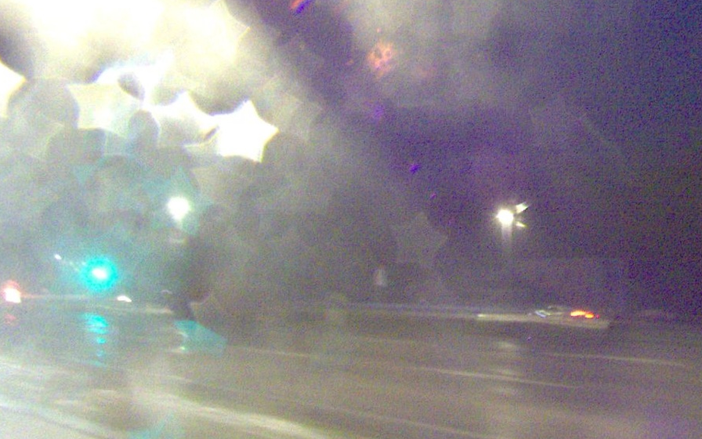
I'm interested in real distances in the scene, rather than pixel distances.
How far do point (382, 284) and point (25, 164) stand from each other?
73.4 meters

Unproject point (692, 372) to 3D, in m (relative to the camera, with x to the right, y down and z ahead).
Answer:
(5.35, 2.33, 11.48)

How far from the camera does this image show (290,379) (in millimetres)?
12360

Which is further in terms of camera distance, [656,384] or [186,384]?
[186,384]

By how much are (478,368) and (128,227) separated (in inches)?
237

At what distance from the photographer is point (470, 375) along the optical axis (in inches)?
474

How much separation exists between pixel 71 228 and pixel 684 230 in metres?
16.4

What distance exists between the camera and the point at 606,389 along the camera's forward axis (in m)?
10.1

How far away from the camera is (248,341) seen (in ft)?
68.9

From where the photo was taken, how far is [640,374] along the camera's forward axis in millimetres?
11608

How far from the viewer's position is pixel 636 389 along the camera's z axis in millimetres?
10008

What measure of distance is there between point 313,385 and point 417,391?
1841 millimetres

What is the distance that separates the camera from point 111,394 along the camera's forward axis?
33.4ft

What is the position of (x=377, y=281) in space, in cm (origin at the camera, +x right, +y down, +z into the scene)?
(267, 588, 7614)

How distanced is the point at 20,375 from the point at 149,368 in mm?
2363

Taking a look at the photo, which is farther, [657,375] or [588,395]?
[657,375]

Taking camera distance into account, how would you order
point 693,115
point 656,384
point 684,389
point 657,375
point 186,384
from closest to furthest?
point 684,389 → point 656,384 → point 657,375 → point 186,384 → point 693,115

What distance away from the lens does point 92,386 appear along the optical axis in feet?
36.5

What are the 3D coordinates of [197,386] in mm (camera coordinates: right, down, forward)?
(-2157, 2355, 11636)

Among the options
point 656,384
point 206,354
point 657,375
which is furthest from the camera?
point 206,354

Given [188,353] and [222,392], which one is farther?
[188,353]

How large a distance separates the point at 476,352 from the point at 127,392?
797 cm

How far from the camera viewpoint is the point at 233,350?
18.3m
